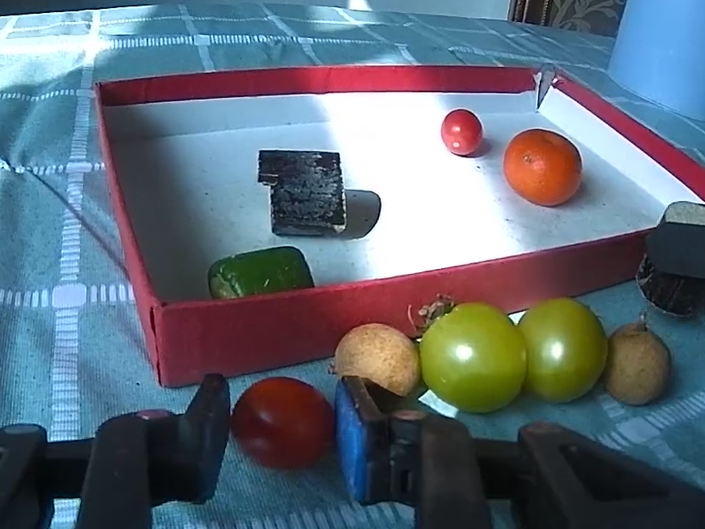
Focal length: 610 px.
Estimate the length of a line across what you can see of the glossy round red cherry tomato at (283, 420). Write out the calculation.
Physical span ≈ 2.4 cm
Edge pixels: (283, 377), (283, 470)
Span in the image = 470 − 377 = 93 px
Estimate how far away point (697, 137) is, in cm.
45.1
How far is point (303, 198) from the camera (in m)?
0.232
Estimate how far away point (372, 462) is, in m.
0.103
